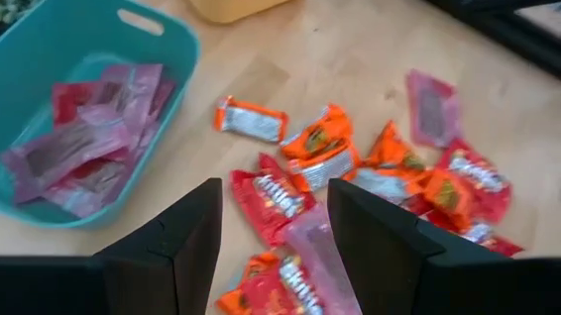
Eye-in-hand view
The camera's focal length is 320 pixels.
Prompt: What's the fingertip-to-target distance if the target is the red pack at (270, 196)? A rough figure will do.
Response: 20 cm away.

